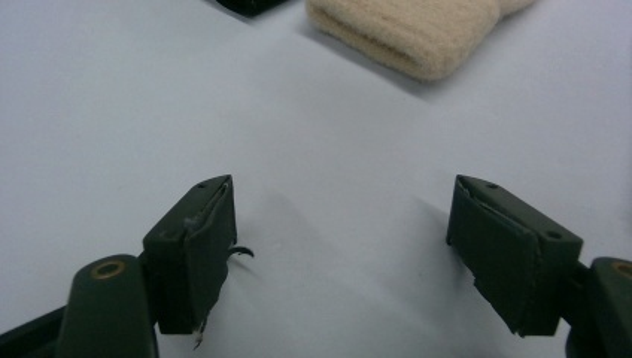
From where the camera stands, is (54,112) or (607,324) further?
(54,112)

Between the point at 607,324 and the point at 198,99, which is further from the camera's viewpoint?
the point at 198,99

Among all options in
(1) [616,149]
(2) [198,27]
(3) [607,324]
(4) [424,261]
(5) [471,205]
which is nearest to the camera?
(3) [607,324]

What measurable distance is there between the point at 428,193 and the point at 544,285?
55 millimetres

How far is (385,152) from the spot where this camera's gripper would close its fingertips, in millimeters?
27

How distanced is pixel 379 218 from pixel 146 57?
0.13m

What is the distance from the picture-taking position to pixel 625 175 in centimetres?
11.8

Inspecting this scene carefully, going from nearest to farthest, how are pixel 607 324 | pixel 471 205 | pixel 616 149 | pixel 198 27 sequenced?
1. pixel 607 324
2. pixel 471 205
3. pixel 616 149
4. pixel 198 27

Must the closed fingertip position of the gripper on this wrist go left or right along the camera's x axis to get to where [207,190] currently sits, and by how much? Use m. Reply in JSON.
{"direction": "left", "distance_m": 0.037}

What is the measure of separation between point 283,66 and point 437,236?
98mm

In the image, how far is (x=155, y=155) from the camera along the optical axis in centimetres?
12.5

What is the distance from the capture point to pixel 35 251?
10.6 cm

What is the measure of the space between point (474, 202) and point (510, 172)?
0.05 metres

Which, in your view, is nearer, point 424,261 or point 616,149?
point 424,261

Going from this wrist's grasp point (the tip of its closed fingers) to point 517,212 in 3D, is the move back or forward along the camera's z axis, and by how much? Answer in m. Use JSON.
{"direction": "back", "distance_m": 0.042}

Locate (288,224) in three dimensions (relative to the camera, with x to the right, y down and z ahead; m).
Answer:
(-0.009, 0.016, 0.111)

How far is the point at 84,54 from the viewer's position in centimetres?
15.3

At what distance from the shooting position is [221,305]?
0.10 m

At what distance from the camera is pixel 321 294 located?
0.10 m

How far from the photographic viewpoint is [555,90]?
13.9 centimetres

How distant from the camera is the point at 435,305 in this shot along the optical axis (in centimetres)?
9.7

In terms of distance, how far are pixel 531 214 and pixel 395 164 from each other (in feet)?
0.18

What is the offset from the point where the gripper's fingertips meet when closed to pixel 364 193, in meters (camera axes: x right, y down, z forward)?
(0.009, -0.001, 0.004)

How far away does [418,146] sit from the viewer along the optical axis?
125 mm

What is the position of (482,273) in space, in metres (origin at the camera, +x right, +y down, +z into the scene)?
(0.040, 0.023, 0.078)

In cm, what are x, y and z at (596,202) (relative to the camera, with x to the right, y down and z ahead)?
(9.9, 0.8, 11.3)

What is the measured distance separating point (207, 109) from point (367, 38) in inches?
2.97
